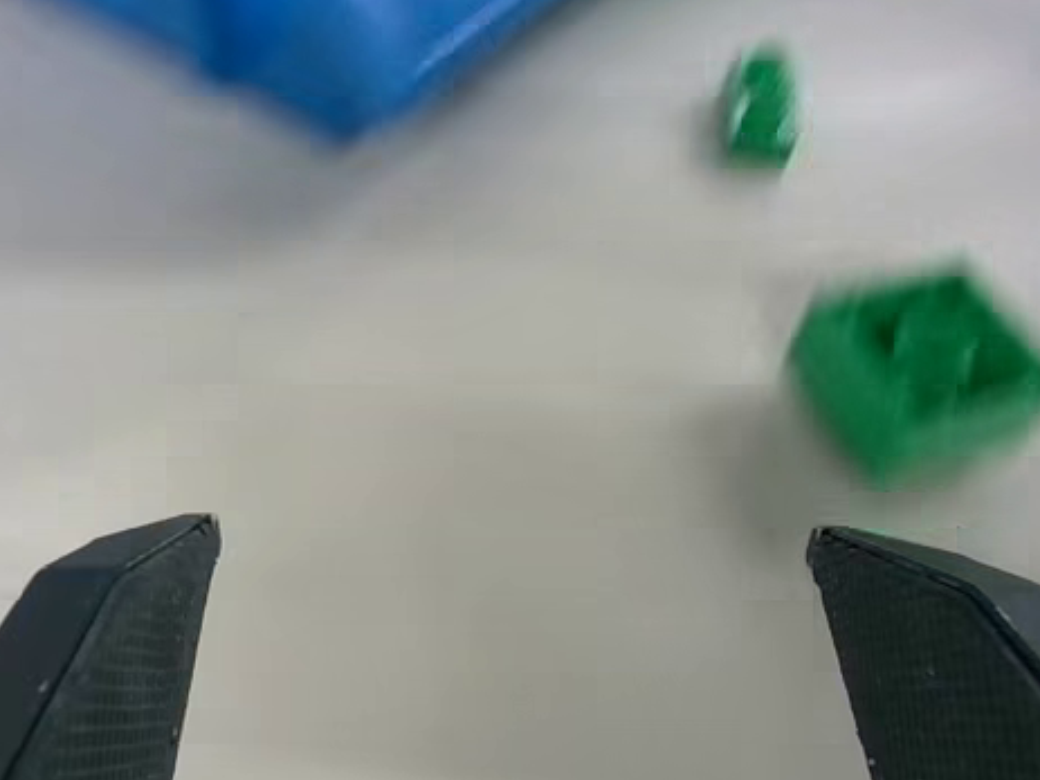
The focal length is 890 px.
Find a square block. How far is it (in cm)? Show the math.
Location: (919, 374)
Edge pixels: (840, 289), (985, 448)
Apparent span = sqrt((985 - 840)^2 + (448 - 289)^2) = 215 px
Actual span: about 3.9 cm
Distance = focal length * actual span / apparent span = 890 * 3.9 / 215 = 16.1 cm
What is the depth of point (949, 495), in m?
0.16
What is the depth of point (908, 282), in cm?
16.2
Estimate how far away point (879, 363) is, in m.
0.16
